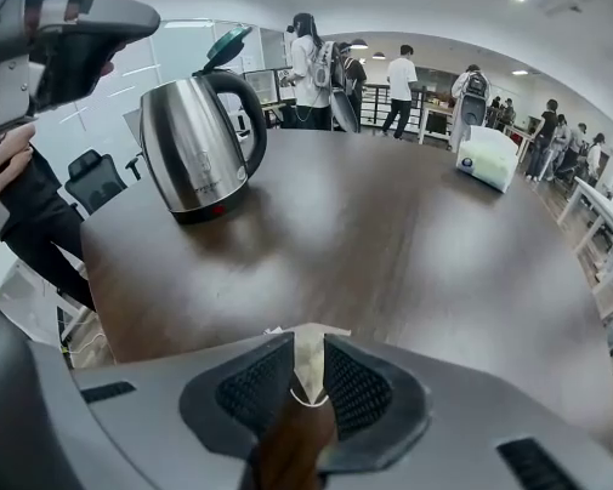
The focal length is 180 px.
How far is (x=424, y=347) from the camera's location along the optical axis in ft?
0.412

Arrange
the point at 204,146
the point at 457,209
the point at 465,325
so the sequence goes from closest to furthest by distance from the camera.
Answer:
1. the point at 465,325
2. the point at 204,146
3. the point at 457,209

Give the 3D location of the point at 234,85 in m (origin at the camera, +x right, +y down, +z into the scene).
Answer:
(-0.116, -0.256, 0.231)

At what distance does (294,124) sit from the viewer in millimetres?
2587

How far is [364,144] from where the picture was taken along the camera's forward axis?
0.500 metres

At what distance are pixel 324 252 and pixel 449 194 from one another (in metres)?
0.281

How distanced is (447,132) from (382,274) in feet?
17.324

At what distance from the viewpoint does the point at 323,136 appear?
0.592 metres

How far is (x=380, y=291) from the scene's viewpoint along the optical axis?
0.556ft

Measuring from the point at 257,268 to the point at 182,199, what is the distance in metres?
0.168

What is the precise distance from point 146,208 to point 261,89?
101.61 inches

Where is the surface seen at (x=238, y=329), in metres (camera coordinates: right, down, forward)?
(-0.062, 0.077, 0.154)

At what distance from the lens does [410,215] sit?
0.822ft

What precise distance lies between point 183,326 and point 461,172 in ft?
1.994

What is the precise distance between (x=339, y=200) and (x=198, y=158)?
218mm

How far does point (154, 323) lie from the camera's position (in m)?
0.158

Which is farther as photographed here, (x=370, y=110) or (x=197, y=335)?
(x=370, y=110)

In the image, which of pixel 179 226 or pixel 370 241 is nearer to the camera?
pixel 370 241

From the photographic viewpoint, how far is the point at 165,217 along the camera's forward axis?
1.002ft

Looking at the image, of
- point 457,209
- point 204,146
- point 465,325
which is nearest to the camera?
point 465,325

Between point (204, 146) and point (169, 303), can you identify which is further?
point (204, 146)

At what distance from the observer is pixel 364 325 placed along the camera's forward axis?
14.7 cm

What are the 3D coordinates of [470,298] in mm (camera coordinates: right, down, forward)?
(171, 56, 148)
